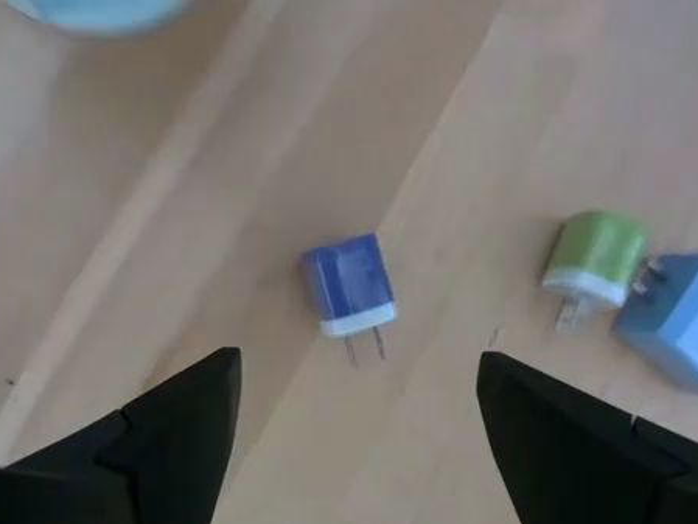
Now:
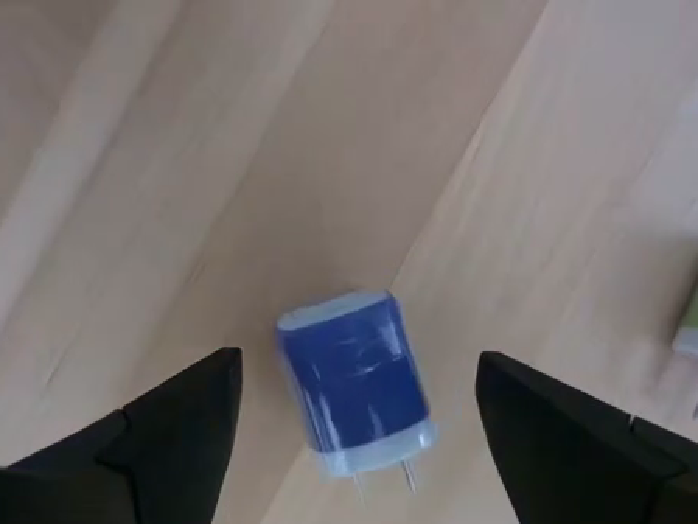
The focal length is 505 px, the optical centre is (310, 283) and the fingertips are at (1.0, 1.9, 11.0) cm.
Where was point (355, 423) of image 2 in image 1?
[346, 303]
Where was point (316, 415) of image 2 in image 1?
[324, 300]
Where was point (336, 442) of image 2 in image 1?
[333, 314]
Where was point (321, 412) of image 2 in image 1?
[327, 297]
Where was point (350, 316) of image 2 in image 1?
[346, 243]
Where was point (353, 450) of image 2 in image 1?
[346, 318]
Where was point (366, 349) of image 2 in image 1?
[356, 260]
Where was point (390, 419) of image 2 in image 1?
[369, 301]
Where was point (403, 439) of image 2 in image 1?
[377, 313]
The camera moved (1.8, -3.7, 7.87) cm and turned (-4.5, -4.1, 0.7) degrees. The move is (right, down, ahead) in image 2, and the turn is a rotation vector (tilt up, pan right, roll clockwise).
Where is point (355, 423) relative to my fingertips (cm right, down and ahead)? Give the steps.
In image 1: (346, 303)
Lens distortion: small
With the camera's turn undone = (346, 303) rotated by (4.5, 4.1, -0.7) degrees = (383, 263)
Shift in y = 263 - 423 = -160 px
Pixels from centre = 263 - 283 = -20 px
Depth = (focal length · move down - pixels from centre · move ahead) / shift = (505 · (-3.7) - (-20) · 7.87) / (-160) = (-1868.5 - (-157.4)) / (-160) = -1711.1 / (-160) = 10.7 cm
Right of the camera = (x - centre x) · depth / focal length = (355 - 310) · 10.7 / 505 = 1.0 cm
Down from the camera = (y - centre y) · depth / focal length = (423 - 283) · 10.7 / 505 = 3.0 cm
From the fingertips = (right, down, depth) - fingertips = (1.0, 3.0, 10.7) - (1.0, 1.9, 11.0) = (0.0, 1.1, -0.3) cm
Is that point where the fingertips would close? yes
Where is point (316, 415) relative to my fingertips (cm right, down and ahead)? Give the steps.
In image 1: (324, 300)
Lens distortion: small
With the camera's turn undone = (324, 300) rotated by (4.5, 4.1, -0.7) degrees = (360, 260)
Shift in y = 260 - 415 = -155 px
Pixels from centre = 260 - 283 = -23 px
Depth = (focal length · move down - pixels from centre · move ahead) / shift = (505 · (-3.7) - (-23) · 7.87) / (-155) = (-1868.5 - (-181.01)) / (-155) = -1687.49 / (-155) = 10.9 cm
Right of the camera = (x - centre x) · depth / focal length = (316 - 310) · 10.9 / 505 = 0.1 cm
Down from the camera = (y - centre y) · depth / focal length = (415 - 283) · 10.9 / 505 = 2.8 cm
From the fingertips = (right, down, depth) - fingertips = (0.1, 2.8, 10.9) - (1.0, 1.9, 11.0) = (-0.9, 0.9, -0.1) cm
Is that point where the fingertips would close? yes
